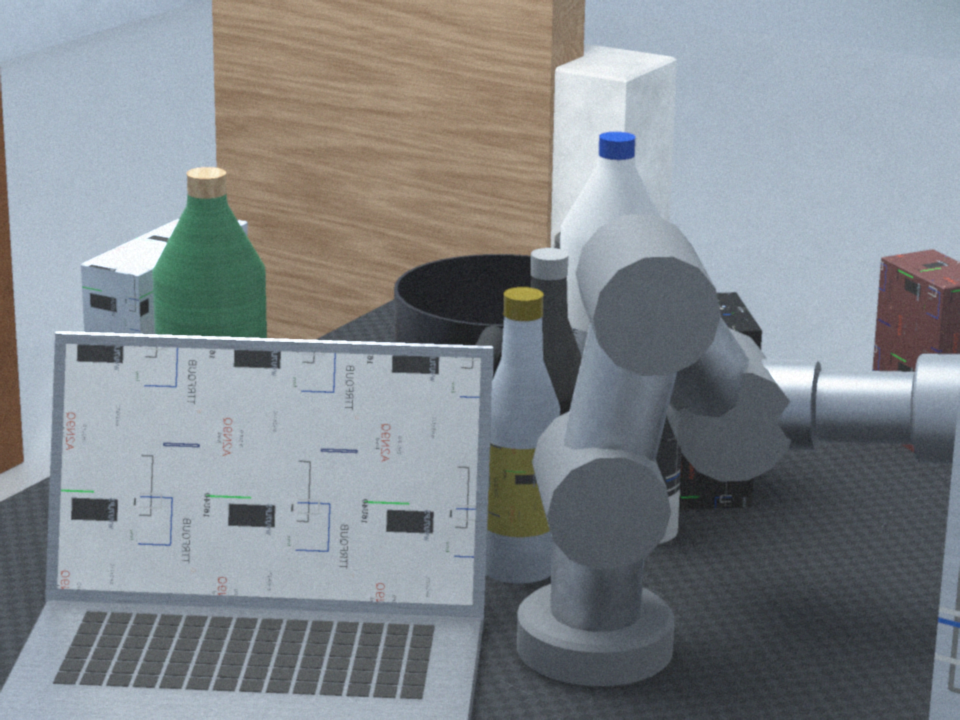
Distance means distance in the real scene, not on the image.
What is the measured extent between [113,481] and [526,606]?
32.9cm

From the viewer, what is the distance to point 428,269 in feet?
7.34

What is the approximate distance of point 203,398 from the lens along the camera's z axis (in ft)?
5.90

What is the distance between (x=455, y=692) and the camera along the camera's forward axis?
1678 millimetres

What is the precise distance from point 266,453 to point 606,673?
31.0 cm

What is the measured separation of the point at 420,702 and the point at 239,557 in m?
0.21

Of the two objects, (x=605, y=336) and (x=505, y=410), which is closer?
(x=605, y=336)

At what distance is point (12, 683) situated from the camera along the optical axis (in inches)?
66.20

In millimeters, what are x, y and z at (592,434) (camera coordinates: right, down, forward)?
(79, 52, 1669)

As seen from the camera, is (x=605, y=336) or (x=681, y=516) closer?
(x=605, y=336)

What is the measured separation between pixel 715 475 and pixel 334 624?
0.30m

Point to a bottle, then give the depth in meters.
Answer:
[517,444], 1.825 meters

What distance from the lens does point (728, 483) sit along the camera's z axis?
2.00 metres

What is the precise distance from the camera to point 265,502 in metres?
1.79

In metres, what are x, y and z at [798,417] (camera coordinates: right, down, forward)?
(0.234, 0.042, 1.744)

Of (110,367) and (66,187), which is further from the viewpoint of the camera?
(66,187)

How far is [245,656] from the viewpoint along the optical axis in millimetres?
1722

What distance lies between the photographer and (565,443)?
169.2 cm
